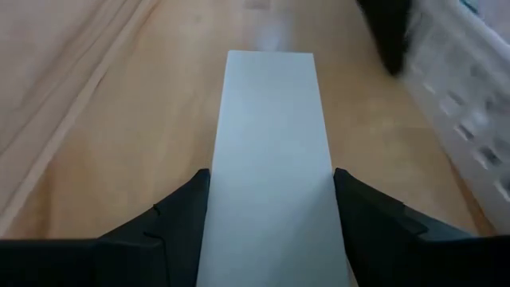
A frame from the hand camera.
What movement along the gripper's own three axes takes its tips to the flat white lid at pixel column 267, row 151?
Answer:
Left 0.5 cm, up 1.5 cm and forward 0.2 cm.
